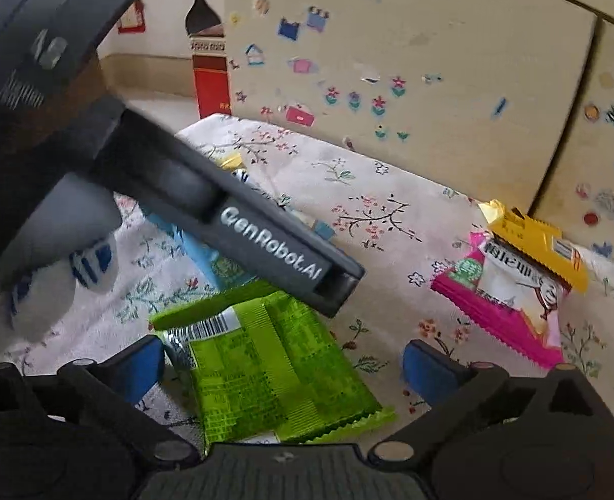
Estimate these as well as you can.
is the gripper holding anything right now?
doesn't look like it, the jaws are open
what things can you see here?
a green packet, a pink and white packet, a yellow packet, something blue partly hidden at the back, a floral cloth and a dark arm labelled genrobot.ai.
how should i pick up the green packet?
gently, by its sides, without crushing it
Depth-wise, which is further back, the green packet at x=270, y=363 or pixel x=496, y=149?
Pixel x=496, y=149
